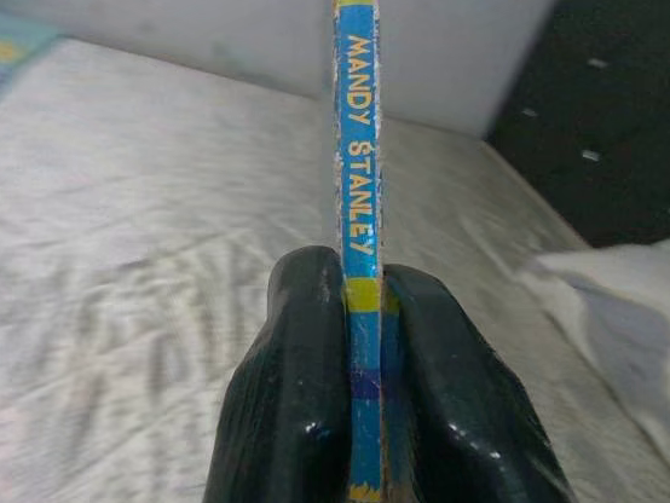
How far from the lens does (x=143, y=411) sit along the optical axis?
474 millimetres

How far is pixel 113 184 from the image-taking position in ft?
2.478

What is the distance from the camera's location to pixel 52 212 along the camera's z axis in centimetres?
66.4

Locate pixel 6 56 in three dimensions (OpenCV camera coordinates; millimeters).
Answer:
(-655, -390, 966)

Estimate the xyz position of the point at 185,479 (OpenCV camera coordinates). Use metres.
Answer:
(-0.132, 0.202, 0.435)

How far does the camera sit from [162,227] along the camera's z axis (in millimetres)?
709

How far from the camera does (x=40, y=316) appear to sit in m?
0.524

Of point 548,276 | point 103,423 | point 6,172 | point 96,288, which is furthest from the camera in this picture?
point 548,276

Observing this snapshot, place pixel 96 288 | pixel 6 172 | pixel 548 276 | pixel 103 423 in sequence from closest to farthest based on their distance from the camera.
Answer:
pixel 103 423 < pixel 96 288 < pixel 6 172 < pixel 548 276

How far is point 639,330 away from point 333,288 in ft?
2.587

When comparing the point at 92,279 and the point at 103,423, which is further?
the point at 92,279

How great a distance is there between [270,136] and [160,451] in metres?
0.773

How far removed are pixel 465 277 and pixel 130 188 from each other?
580mm

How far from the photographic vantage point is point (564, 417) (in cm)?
67.1

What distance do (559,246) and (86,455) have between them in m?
1.009

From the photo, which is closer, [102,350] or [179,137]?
[102,350]

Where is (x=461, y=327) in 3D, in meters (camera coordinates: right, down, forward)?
(0.019, 0.011, 0.074)

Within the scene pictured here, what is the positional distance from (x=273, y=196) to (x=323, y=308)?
2.689 ft

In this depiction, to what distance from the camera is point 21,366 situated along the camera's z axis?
1.545 ft

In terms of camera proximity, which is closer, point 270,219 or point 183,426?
point 183,426

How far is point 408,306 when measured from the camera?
0.077m

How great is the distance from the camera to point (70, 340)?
512mm

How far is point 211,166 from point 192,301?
0.357 metres
